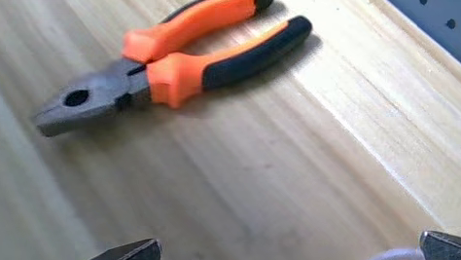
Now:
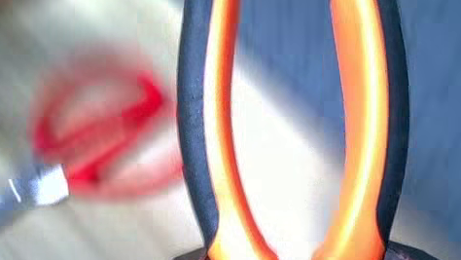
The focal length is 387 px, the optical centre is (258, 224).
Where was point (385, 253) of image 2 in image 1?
on the gripper
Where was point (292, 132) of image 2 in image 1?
out of view
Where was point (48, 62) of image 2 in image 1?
out of view
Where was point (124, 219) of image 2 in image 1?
out of view
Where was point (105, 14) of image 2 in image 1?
out of view
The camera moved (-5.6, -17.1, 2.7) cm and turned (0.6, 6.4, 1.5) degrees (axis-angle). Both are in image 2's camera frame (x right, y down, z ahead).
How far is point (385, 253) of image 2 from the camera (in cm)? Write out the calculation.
Same point in image 1: it moves with the camera, so can't triangulate
Estimated depth ≈ 8.9 cm
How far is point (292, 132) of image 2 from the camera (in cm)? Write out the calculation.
Same point in image 1: out of view, so can't triangulate
Estimated depth ≈ 26.8 cm
